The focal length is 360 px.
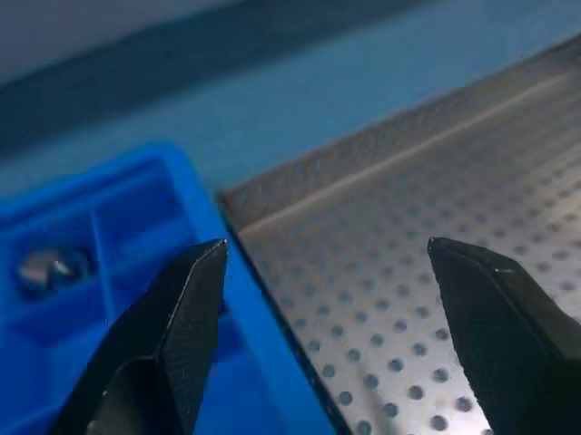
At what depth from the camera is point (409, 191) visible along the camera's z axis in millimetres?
283

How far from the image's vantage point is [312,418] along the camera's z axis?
0.447 feet

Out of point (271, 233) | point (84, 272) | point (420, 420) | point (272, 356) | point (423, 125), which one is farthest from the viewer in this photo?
point (423, 125)

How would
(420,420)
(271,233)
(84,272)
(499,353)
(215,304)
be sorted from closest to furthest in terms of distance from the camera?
(499,353) < (215,304) < (420,420) < (84,272) < (271,233)

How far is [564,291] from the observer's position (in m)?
0.212

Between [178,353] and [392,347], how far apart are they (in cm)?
16.6

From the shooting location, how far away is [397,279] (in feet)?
0.765

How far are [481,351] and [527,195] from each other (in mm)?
240

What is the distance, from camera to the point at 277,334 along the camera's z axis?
162 mm

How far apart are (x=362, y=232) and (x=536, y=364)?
202 mm

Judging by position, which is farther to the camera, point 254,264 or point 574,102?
point 574,102

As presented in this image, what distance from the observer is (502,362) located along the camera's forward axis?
0.230 feet

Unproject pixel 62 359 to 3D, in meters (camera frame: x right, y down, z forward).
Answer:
(-0.130, 0.079, 0.202)

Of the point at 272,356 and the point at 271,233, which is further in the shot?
the point at 271,233

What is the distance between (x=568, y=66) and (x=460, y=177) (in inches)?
7.44

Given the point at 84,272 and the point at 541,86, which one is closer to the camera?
the point at 84,272

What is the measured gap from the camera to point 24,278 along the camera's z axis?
0.222m

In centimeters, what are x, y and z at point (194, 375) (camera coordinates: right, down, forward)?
(-2.0, 3.2, 7.4)

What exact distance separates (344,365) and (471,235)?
0.130m

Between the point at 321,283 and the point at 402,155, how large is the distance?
5.40 inches

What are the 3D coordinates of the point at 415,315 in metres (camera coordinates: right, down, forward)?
(0.075, 0.057, 0.214)

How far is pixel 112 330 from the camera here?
0.065 metres

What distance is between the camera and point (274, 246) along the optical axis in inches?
10.29
